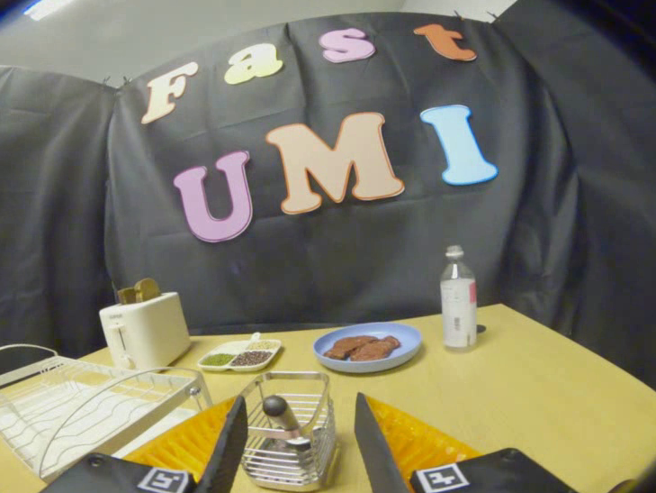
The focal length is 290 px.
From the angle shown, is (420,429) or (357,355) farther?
(357,355)

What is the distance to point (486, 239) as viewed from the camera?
0.706 metres

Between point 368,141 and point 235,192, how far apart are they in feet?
1.414

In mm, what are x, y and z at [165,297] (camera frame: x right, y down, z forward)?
(-371, 125, 591)

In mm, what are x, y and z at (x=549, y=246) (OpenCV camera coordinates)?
(630, -29, 666)

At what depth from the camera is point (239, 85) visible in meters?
0.878

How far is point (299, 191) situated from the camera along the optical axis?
82.5cm

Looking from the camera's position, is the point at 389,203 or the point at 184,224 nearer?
the point at 389,203

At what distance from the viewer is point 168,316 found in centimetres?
57.8

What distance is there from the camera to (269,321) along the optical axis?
0.853 m

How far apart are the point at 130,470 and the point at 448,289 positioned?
0.473 m

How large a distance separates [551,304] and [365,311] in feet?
1.850

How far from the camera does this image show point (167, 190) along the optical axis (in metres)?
0.920

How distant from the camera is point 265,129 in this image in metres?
0.851

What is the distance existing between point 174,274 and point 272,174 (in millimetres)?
504

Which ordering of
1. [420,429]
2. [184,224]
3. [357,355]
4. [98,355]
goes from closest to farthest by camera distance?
1. [420,429]
2. [357,355]
3. [98,355]
4. [184,224]

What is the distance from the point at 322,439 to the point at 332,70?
1.062 meters

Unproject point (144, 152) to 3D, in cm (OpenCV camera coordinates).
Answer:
(-70.0, -45.4, 94.5)

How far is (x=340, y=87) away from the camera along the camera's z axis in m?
0.810

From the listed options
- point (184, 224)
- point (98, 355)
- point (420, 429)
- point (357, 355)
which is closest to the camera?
point (420, 429)

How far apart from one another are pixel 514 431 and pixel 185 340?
27.20 inches

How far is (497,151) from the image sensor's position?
71.4 cm

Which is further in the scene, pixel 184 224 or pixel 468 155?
pixel 184 224
